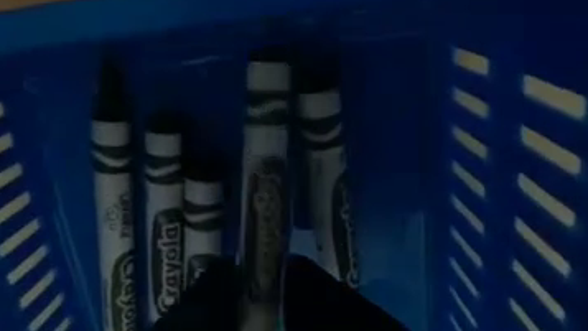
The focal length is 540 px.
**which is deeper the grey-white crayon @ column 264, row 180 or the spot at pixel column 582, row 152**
grey-white crayon @ column 264, row 180

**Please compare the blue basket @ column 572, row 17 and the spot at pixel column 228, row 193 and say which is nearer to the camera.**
blue basket @ column 572, row 17

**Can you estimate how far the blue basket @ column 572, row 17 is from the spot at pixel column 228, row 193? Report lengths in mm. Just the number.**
72

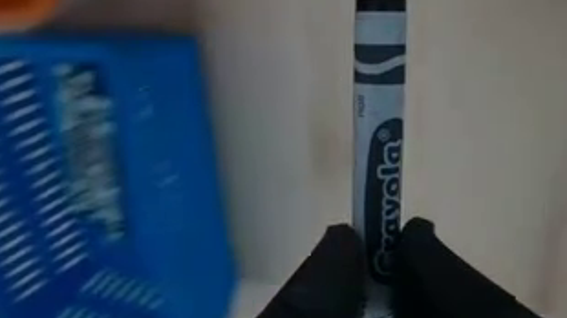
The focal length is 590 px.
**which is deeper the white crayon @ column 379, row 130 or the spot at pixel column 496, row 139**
spot at pixel column 496, row 139

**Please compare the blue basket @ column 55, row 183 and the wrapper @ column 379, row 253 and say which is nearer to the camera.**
wrapper

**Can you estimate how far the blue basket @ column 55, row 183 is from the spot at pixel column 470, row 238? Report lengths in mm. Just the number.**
195

